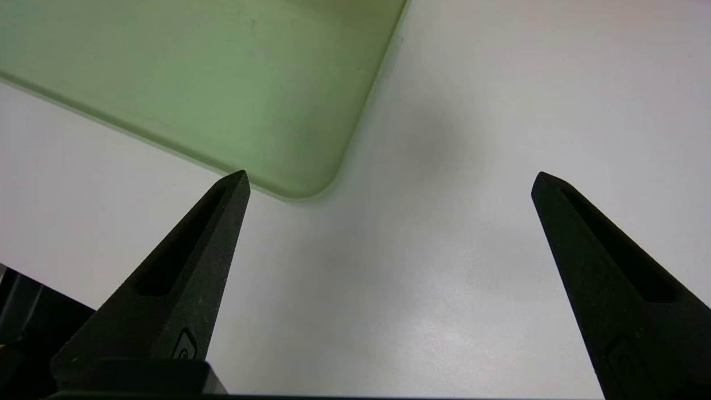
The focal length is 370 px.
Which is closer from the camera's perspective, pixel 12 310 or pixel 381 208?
pixel 381 208

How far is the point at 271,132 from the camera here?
10.94 inches

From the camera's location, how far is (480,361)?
10.06 inches

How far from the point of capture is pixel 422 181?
0.26m

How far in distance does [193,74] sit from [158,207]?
10.7 centimetres

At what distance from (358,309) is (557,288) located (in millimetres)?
138

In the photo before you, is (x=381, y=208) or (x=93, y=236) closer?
(x=381, y=208)

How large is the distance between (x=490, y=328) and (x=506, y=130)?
139 millimetres

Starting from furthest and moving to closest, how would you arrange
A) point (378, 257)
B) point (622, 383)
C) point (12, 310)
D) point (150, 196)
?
1. point (12, 310)
2. point (150, 196)
3. point (378, 257)
4. point (622, 383)

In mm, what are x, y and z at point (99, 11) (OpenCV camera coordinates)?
(-207, -153, 298)

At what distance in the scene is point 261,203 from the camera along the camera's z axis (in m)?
0.28

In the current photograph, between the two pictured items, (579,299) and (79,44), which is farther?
(79,44)

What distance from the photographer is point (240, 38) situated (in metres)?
0.28

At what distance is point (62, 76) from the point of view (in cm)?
30.1

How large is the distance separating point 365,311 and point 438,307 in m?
0.05

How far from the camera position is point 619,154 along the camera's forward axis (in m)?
0.25

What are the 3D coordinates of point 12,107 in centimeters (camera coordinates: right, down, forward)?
(-28.5, -7.7, 30.7)

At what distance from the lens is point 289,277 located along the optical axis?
27.5cm

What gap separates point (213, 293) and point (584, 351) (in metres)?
0.26

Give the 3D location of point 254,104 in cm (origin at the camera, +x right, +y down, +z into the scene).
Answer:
(-7.6, -7.2, 28.0)

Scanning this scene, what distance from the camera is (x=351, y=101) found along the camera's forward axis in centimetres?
27.1

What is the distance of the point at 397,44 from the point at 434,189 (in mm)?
109

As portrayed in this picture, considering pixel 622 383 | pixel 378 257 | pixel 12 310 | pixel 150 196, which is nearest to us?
pixel 622 383
